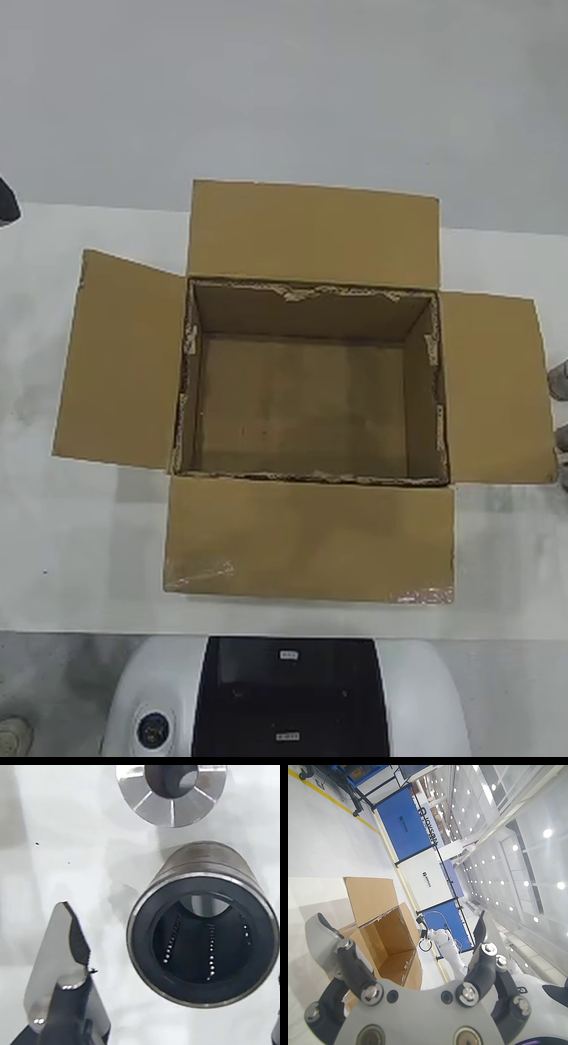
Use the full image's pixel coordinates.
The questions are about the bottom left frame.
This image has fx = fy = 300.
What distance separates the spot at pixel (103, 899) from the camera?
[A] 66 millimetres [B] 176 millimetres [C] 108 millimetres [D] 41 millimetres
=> B
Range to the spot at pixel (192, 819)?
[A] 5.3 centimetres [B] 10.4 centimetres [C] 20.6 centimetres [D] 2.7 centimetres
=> B
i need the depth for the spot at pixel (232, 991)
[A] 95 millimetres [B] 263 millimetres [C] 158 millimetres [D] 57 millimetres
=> A
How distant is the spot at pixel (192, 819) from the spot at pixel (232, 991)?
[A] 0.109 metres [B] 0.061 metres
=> B
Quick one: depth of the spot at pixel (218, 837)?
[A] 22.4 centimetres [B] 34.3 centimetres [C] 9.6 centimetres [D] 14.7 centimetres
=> D
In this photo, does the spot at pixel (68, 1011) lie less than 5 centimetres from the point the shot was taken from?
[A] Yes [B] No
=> B
